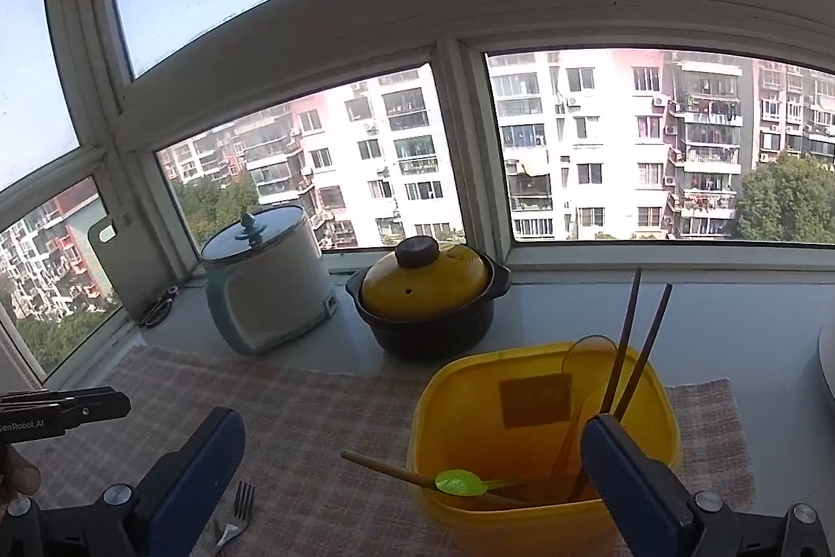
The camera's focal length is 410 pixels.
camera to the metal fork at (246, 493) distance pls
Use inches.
about 13.8 in

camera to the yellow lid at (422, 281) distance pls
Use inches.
about 17.1 in

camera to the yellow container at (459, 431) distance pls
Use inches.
about 10.4 in

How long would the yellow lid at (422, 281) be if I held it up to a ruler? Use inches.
about 5.7 in

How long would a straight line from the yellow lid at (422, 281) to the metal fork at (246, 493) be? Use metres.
about 0.291 m

